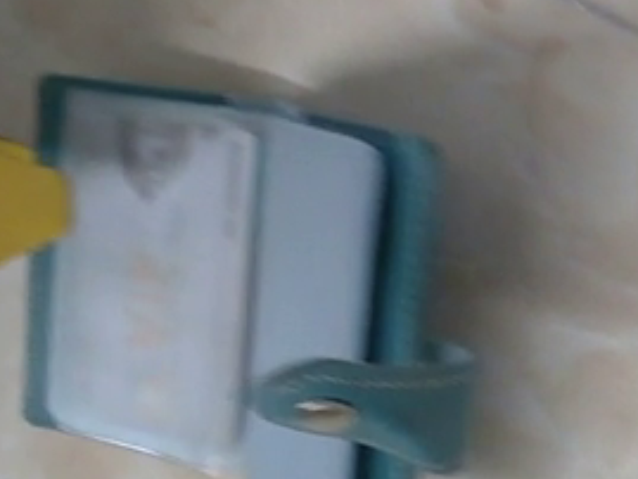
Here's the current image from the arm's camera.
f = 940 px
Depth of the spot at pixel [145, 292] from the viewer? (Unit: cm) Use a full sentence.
In camera coordinates, the spot at pixel [145, 292] has a depth of 25.9 cm.

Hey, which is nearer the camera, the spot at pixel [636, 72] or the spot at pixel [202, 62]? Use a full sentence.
Comparing the spot at pixel [636, 72] with the spot at pixel [202, 62], the nearer to the camera is the spot at pixel [636, 72].

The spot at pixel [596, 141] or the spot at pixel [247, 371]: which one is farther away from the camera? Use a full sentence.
Between the spot at pixel [596, 141] and the spot at pixel [247, 371], the one lying at greater depth is the spot at pixel [247, 371].

